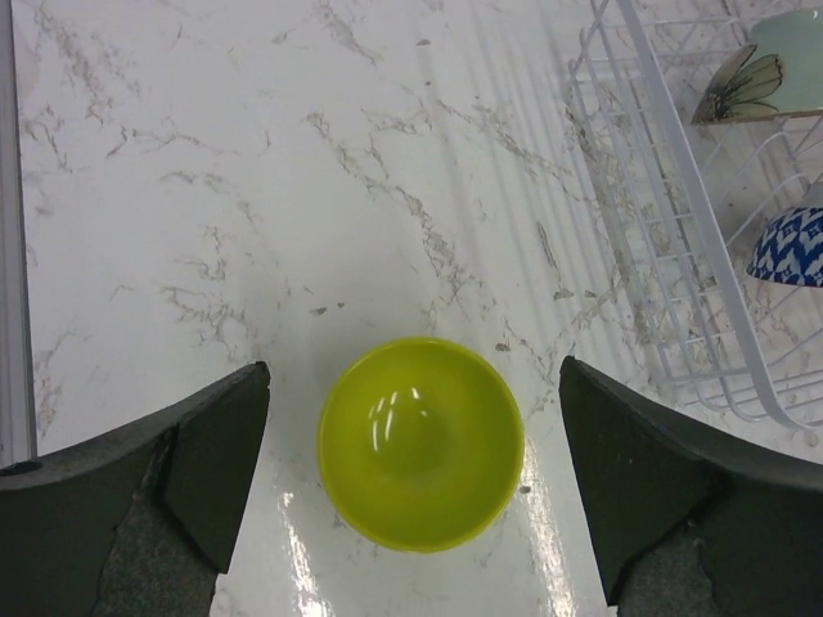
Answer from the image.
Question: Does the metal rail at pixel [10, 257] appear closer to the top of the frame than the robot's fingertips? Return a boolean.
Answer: true

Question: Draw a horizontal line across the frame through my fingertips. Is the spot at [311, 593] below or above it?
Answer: below

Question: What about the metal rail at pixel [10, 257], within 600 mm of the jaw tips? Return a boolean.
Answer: true

